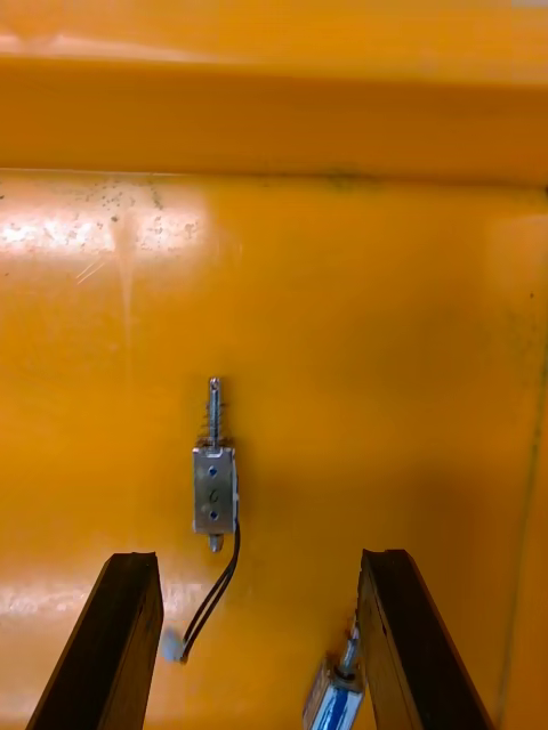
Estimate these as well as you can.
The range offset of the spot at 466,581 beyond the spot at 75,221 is 2.6 cm.
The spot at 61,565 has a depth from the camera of 16.9 cm.
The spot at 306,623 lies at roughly 17.7 cm from the camera.
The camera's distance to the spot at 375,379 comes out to 16.4 cm.
